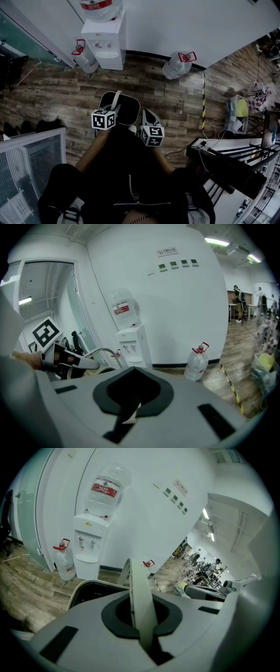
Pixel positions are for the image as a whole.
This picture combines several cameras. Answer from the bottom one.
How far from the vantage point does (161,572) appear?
188.3cm

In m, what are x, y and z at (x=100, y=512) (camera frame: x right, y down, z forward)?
(-0.304, -0.355, 0.397)

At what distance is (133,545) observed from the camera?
89.6cm

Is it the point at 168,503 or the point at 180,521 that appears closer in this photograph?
the point at 168,503

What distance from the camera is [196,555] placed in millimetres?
3695

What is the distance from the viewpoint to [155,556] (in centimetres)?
115.4

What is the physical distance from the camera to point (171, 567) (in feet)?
8.32

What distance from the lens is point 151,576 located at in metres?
1.52

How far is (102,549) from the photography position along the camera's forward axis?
62.5 cm

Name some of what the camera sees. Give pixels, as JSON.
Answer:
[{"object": "handle", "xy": [139, 592]}]

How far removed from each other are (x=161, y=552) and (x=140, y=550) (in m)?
0.39

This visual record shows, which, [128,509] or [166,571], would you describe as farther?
[166,571]

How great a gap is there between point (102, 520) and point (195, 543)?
235.21 inches

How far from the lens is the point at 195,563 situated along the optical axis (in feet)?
11.65

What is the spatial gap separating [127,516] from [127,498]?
0.19 metres

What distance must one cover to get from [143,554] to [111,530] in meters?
0.58

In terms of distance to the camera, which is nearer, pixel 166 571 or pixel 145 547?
pixel 145 547

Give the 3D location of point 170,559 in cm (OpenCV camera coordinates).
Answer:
(158.5, 4.3, 323.5)
